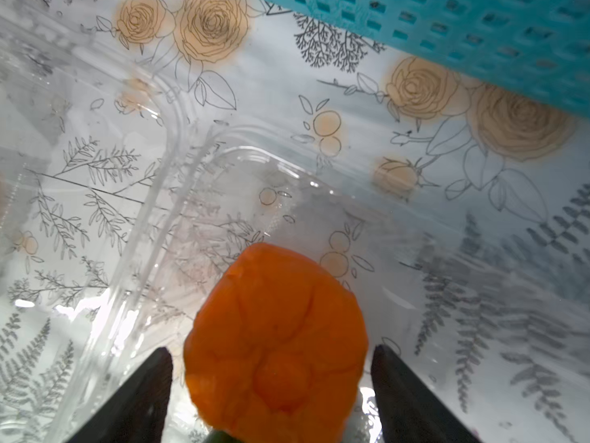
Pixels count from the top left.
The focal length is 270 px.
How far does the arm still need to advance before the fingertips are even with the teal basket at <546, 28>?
About 2.3 centimeters
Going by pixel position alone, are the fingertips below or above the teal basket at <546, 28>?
Below
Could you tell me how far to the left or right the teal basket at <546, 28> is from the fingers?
7.4 centimeters to the right
